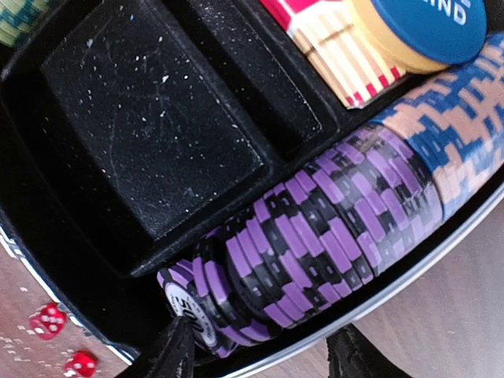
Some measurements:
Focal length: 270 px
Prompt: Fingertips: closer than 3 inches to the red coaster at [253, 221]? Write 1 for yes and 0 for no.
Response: I don't see any red coaster in this image.

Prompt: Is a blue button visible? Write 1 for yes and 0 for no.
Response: 1

